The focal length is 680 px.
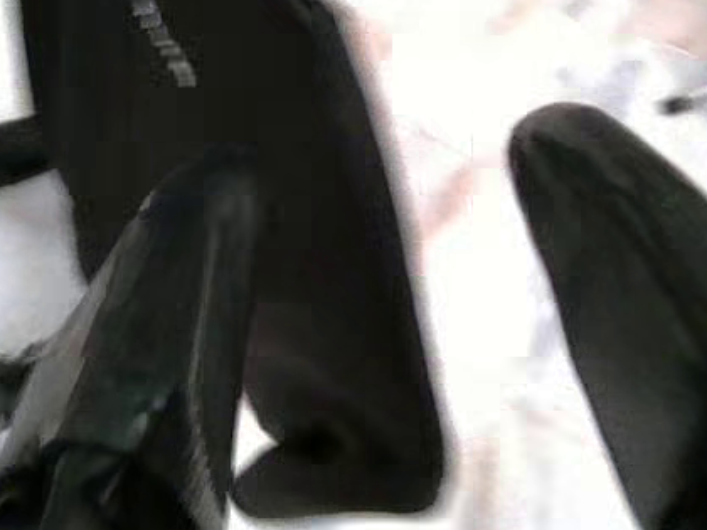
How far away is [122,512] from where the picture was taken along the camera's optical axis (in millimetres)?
70

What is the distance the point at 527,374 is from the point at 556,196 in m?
0.849

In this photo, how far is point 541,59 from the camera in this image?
96.9cm

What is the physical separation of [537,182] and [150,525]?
2.55 inches

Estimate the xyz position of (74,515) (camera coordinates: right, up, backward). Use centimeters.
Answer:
(-2.7, -2.4, -6.5)

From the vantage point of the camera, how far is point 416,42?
924 mm

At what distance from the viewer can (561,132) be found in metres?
0.091

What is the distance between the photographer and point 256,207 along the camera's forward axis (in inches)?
3.45

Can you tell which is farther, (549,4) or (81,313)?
(549,4)

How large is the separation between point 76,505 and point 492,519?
2.862ft

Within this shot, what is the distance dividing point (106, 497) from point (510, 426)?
2.843 ft

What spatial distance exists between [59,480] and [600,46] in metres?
1.065

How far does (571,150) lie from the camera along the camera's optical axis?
0.087m

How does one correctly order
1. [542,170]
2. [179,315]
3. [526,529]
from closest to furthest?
[179,315] < [542,170] < [526,529]

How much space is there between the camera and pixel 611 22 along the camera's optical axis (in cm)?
100.7

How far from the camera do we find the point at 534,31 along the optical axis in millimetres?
972

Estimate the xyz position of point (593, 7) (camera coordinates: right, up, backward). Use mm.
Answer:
(356, 384, -1002)

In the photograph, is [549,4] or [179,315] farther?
[549,4]

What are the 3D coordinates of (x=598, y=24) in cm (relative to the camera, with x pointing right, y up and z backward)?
(36.2, 35.7, -100.0)

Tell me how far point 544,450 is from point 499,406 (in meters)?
0.081

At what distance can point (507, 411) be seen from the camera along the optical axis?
88.8 centimetres

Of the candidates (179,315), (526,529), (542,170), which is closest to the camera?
(179,315)

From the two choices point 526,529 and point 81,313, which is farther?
point 526,529
